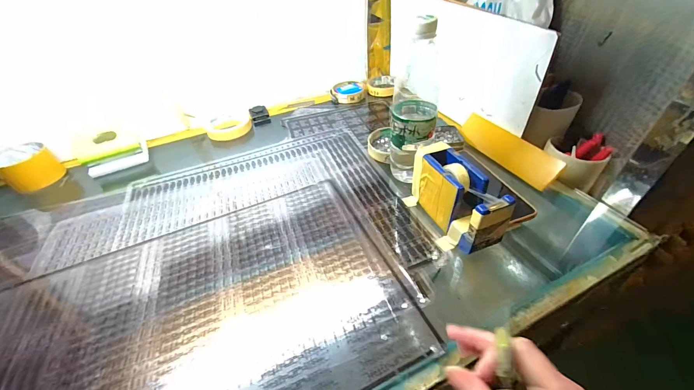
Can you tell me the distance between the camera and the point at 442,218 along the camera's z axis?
37.6 centimetres

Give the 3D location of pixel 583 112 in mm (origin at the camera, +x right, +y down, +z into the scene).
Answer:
(394, -137, 488)

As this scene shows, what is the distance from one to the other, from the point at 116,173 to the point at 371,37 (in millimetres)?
649

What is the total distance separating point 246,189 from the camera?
47.9 cm

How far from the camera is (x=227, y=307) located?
32.4 centimetres

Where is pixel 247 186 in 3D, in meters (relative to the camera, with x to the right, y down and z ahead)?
(-0.165, -0.014, 0.485)

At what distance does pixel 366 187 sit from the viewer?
46.5 centimetres

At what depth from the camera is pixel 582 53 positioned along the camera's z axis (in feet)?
1.551

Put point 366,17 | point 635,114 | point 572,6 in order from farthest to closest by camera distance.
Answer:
1. point 366,17
2. point 572,6
3. point 635,114

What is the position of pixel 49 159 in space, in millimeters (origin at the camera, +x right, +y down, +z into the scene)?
(-539, -64, 530)

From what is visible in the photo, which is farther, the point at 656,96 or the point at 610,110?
the point at 610,110

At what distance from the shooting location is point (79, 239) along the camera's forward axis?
0.418 m

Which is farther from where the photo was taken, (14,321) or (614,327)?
(614,327)

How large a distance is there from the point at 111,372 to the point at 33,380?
76 mm

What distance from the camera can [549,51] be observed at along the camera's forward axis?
389mm

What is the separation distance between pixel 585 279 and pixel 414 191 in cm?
22.2

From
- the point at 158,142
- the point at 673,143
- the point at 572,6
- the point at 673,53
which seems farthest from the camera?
the point at 158,142

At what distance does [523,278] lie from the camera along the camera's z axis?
0.512 meters

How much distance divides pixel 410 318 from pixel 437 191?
159mm

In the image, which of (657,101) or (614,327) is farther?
(614,327)

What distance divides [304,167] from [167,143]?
1.080 feet

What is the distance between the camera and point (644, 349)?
0.653 metres

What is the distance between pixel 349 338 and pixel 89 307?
302 mm
